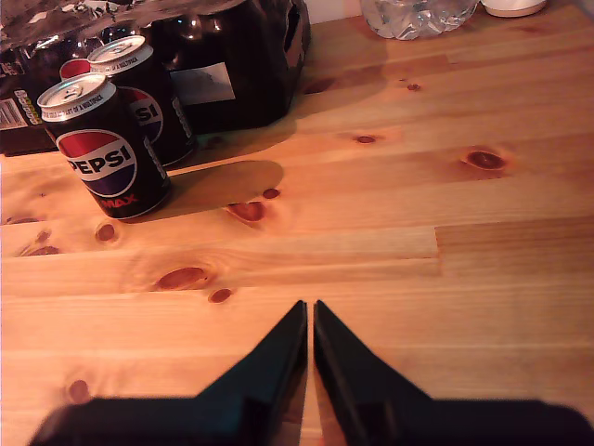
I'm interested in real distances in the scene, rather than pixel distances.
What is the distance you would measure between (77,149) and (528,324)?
33.2 centimetres

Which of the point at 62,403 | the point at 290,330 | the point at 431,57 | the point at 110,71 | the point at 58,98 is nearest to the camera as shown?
the point at 290,330

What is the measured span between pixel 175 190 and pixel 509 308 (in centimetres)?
29.9

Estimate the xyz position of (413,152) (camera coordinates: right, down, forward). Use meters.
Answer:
(0.096, -0.063, 0.367)

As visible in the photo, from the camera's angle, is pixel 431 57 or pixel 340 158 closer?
pixel 340 158

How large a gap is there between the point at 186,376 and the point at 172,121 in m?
0.252

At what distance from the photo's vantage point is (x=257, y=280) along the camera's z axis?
298 millimetres

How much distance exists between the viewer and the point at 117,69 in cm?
36.4

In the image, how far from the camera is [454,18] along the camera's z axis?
0.515 metres

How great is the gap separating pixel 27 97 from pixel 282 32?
0.295 meters

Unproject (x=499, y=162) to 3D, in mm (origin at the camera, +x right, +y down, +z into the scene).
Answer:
(155, -50, 334)

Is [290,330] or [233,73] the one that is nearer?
[290,330]

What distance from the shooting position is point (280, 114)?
460mm

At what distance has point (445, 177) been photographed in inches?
13.13

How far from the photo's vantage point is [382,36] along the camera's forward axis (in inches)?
22.05

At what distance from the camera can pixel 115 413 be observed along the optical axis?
54 mm

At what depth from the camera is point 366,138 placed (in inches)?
15.67

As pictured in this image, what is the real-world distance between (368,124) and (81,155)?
0.841 feet

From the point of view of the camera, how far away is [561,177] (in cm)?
30.8

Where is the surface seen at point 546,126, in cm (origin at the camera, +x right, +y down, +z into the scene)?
(20.3, -8.2, 35.3)

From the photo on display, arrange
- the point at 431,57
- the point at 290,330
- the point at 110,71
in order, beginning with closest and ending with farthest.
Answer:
1. the point at 290,330
2. the point at 110,71
3. the point at 431,57

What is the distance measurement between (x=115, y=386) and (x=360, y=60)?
1.456 feet

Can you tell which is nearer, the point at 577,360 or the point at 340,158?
the point at 577,360
